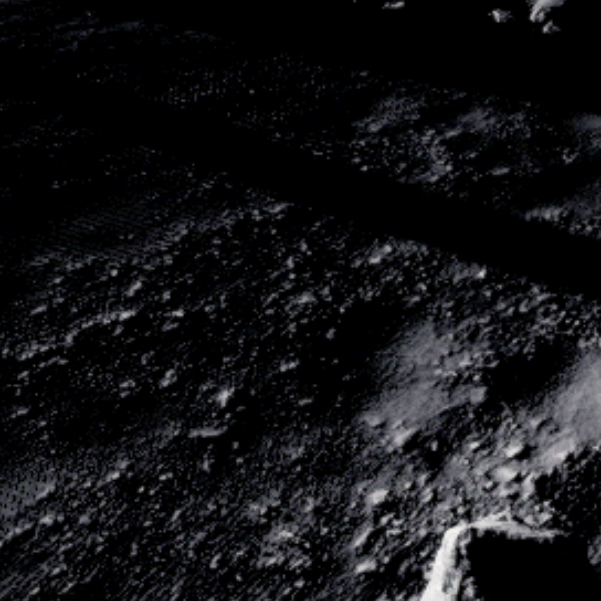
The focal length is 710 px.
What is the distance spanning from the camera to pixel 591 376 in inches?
139

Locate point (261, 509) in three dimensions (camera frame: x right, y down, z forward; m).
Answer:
(-0.15, 0.92, 3.21)

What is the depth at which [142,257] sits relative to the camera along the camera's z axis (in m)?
5.15

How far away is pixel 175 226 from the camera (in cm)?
549

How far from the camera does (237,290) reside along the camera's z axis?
469 centimetres

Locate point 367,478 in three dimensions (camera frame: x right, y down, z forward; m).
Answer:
(0.33, 0.82, 3.27)

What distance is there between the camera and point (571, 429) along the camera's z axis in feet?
10.7

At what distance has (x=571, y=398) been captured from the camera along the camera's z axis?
3.43 metres

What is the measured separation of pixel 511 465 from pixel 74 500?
1973 millimetres

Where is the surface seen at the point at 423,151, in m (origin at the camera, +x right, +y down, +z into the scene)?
(1.14, -1.36, 6.28)

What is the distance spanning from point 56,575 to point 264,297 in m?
2.04

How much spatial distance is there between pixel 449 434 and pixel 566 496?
67 centimetres

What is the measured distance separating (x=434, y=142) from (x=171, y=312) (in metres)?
3.15

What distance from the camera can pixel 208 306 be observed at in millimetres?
4576

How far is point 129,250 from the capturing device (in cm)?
524

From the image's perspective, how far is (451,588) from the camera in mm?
2309
